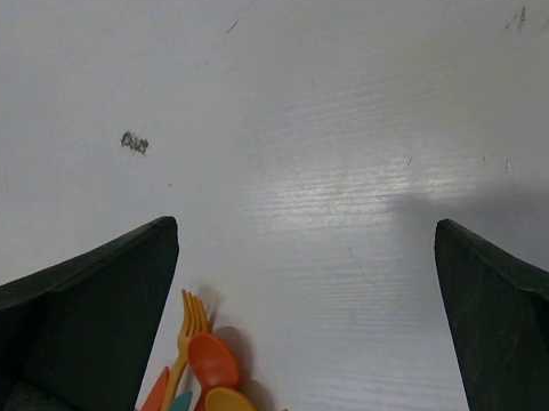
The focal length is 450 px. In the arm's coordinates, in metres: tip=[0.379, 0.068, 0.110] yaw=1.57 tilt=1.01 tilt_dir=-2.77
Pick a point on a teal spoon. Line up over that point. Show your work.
Teal spoon: at (178, 409)
Going straight down, the gripper lands at: (400, 215)
Offset right in the image ~ -0.137 m
Offset up in the image ~ -0.124 m
Image right, in the arm's axes = (cos(yaw), sin(yaw)) = (cos(1.57), sin(1.57)) = (0.001, 1.000)
Image up, in the arm's axes = (-sin(yaw), cos(yaw)) = (-1.000, 0.001)
Move = offset right * image right + offset up * image up = -0.137 * (0.001, 1.000) + (-0.124) * (-1.000, 0.001) = (0.124, -0.137) m
Target = tip + move = (0.379, 0.068) + (0.124, -0.137) = (0.503, -0.069) m
Distance to move = sqrt(0.124**2 + (-0.137)**2) = 0.185 m
Already lined up (within 0.02 m)? 0.185 >= 0.02, so no
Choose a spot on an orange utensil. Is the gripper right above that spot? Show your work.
Orange utensil: at (214, 363)
Going straight down, the gripper lands at: (400, 215)
Offset right in the image ~ -0.115 m
Offset up in the image ~ -0.094 m
Image right, in the arm's axes = (cos(yaw), sin(yaw)) = (cos(1.57), sin(1.57)) = (0.001, 1.000)
Image up, in the arm's axes = (-sin(yaw), cos(yaw)) = (-1.000, 0.001)
Move = offset right * image right + offset up * image up = -0.115 * (0.001, 1.000) + (-0.094) * (-1.000, 0.001) = (0.094, -0.115) m
Target = tip + move = (0.379, 0.068) + (0.094, -0.115) = (0.473, -0.047) m
Distance to move = sqrt(0.094**2 + (-0.115)**2) = 0.149 m
Lined up (within 0.02 m)? 0.149 >= 0.02, so no
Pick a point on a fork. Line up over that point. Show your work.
Fork: at (195, 322)
Going straight down, the gripper lands at: (400, 215)
Offset right in the image ~ -0.137 m
Offset up in the image ~ -0.074 m
Image right, in the arm's axes = (cos(yaw), sin(yaw)) = (cos(1.57), sin(1.57)) = (0.001, 1.000)
Image up, in the arm's axes = (-sin(yaw), cos(yaw)) = (-1.000, 0.001)
Move = offset right * image right + offset up * image up = -0.137 * (0.001, 1.000) + (-0.074) * (-1.000, 0.001) = (0.074, -0.137) m
Target = tip + move = (0.379, 0.068) + (0.074, -0.137) = (0.453, -0.069) m
Distance to move = sqrt(0.074**2 + (-0.137)**2) = 0.156 m
Already lined up (within 0.02 m)? 0.156 >= 0.02, so no
